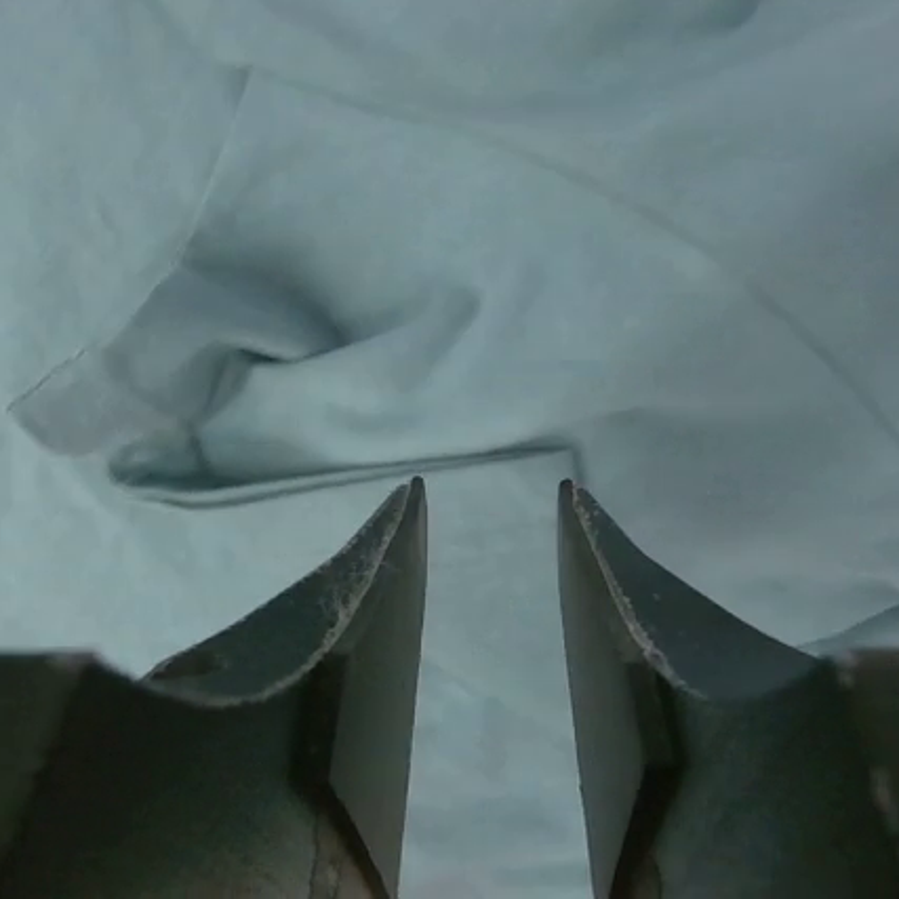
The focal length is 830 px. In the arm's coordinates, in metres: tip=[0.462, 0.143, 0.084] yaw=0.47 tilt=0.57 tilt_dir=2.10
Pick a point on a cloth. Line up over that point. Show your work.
Cloth: at (260, 205)
Where the gripper would land: (501, 400)
Offset right in the picture ≈ -0.059 m
Offset up in the picture ≈ 0.049 m
Picture right, in the arm's axes = (cos(yaw), sin(yaw)) = (cos(0.47), sin(0.47)) = (0.892, 0.453)
Picture up, in the arm's axes = (-sin(yaw), cos(yaw)) = (-0.453, 0.892)
Move = offset right · picture right + offset up · picture up = -0.059 · (0.892, 0.453) + 0.049 · (-0.453, 0.892) = (-0.075, 0.017) m
Target = tip + move = (0.462, 0.143) + (-0.075, 0.017) = (0.387, 0.160) m
Distance to move = √((-0.075)² + 0.017²) = 0.077 m
Lined up before the move (within 0.02 m)? 0.077 ≥ 0.02, so no
